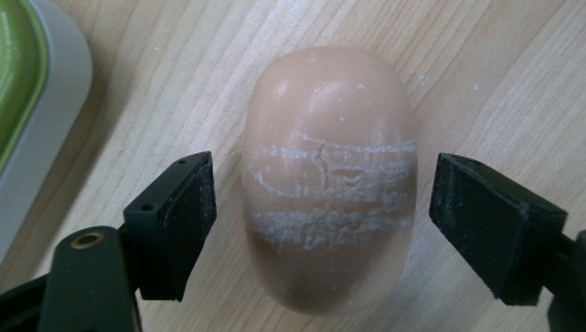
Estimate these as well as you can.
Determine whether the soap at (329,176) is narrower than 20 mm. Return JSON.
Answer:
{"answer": false}
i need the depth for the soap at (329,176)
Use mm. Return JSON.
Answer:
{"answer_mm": 77}
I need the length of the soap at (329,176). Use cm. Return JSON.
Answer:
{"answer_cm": 8}
